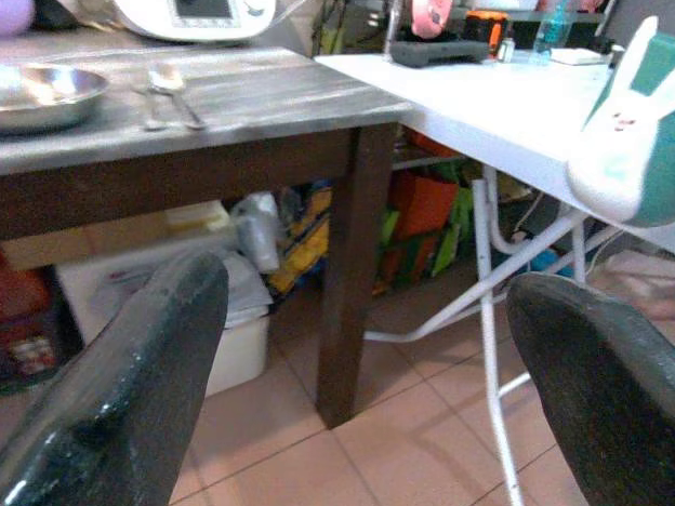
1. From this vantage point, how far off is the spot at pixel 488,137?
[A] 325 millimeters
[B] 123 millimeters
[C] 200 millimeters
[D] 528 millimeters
D
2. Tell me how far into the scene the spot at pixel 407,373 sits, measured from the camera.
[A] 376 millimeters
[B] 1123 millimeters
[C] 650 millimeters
B
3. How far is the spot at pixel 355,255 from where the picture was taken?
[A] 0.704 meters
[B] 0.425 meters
A
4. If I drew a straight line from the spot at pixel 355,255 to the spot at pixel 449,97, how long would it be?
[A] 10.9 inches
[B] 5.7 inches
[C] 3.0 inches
A
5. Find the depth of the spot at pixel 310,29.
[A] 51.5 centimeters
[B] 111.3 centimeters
B
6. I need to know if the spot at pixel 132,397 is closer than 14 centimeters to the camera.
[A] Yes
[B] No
A
